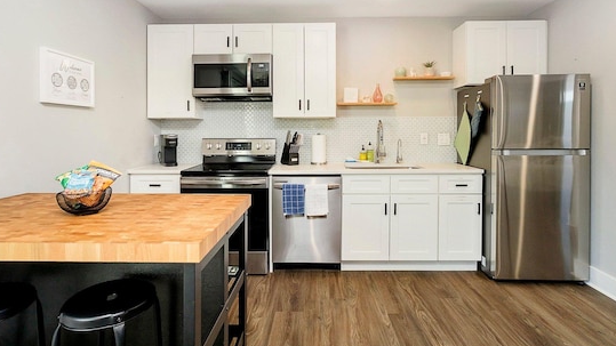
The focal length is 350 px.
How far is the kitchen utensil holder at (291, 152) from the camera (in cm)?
358.4
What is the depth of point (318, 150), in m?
3.59
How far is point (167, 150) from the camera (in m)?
3.51
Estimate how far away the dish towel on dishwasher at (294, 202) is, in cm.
310.2
